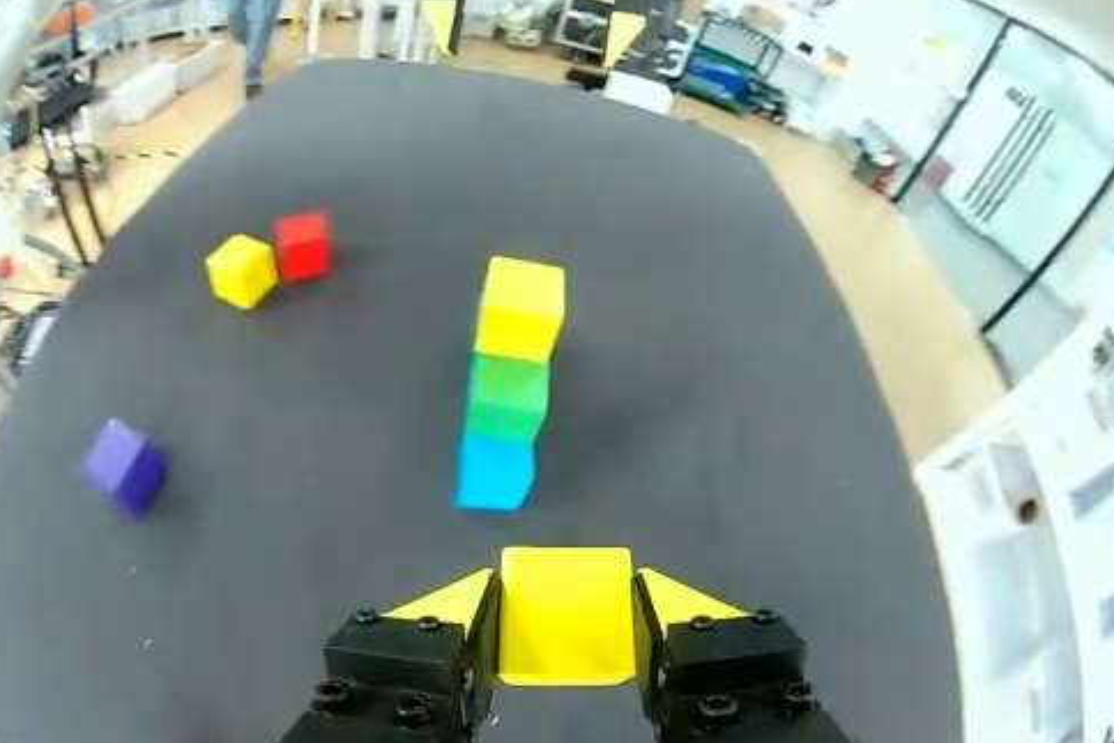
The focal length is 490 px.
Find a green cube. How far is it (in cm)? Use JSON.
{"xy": [509, 387], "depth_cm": 19.6}
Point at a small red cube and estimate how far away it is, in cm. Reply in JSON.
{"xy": [304, 244], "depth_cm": 25.2}
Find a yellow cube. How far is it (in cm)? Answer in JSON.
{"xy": [242, 265], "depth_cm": 22.4}
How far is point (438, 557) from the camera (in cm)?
20.5
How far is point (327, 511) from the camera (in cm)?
19.9
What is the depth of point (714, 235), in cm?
43.6
